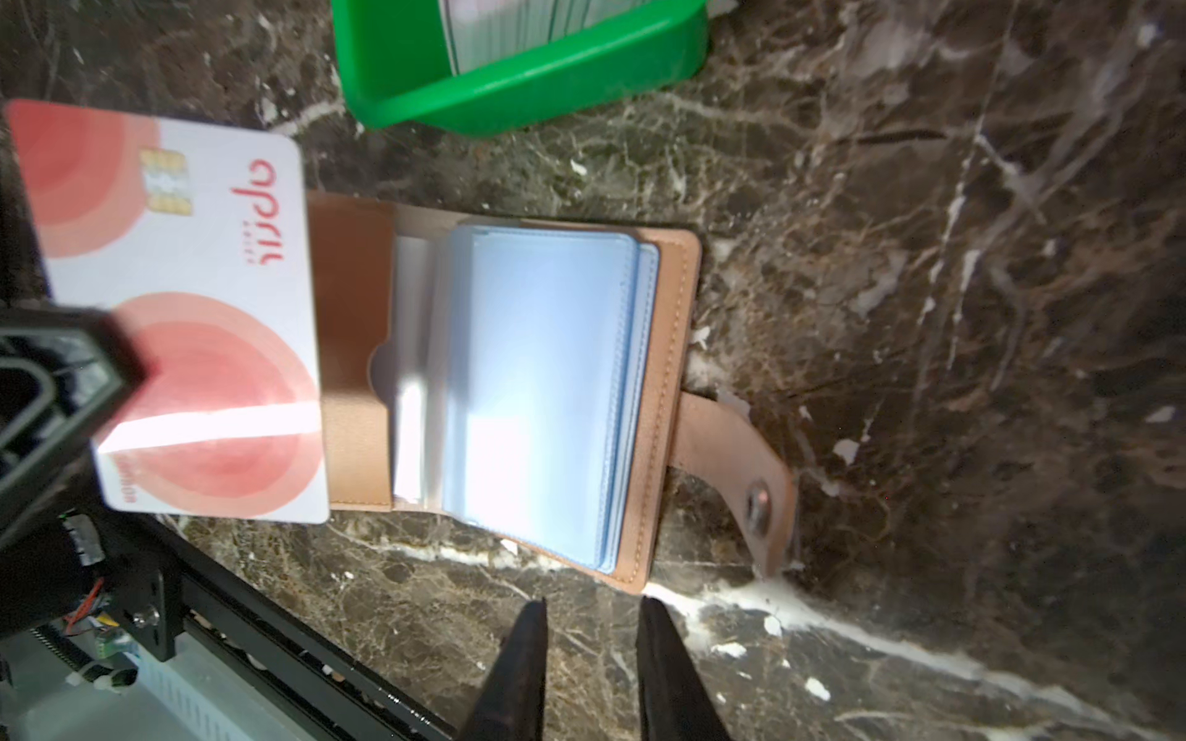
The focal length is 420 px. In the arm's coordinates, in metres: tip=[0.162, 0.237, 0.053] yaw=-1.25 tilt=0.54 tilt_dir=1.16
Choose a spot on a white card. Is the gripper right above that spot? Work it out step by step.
White card: pixel (191, 308)
Going straight down, the gripper lands at: (641, 540)
Error right in the picture ≈ -0.081 m
Error up in the picture ≈ 0.065 m
Picture right, in the arm's axes = (cos(yaw), sin(yaw)) = (cos(-1.25), sin(-1.25)) = (0.315, -0.949)
Picture up, in the arm's axes = (-sin(yaw), cos(yaw)) = (0.949, 0.315)
Move = error right × picture right + error up × picture up = -0.081 × (0.315, -0.949) + 0.065 × (0.949, 0.315) = (0.036, 0.097) m
Goal = tip + move = (0.162, 0.237) + (0.036, 0.097) = (0.198, 0.334) m
Length of the move = √(0.036² + 0.097²) = 0.103 m
Lined up (within 0.02 m)? 0.103 ≥ 0.02, so no
